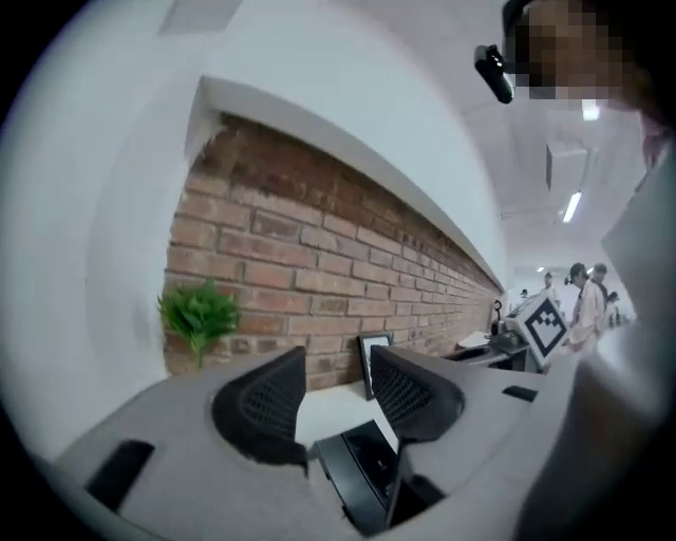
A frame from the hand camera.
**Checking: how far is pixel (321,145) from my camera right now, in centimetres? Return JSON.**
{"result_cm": 34.9}

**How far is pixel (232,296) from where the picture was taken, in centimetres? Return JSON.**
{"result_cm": 31.6}

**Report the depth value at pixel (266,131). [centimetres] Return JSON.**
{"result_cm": 33.3}

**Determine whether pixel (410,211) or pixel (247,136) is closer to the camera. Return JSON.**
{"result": "pixel (247,136)"}

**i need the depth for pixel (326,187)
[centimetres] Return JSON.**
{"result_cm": 43.9}

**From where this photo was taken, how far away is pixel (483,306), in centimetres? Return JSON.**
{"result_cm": 158.0}

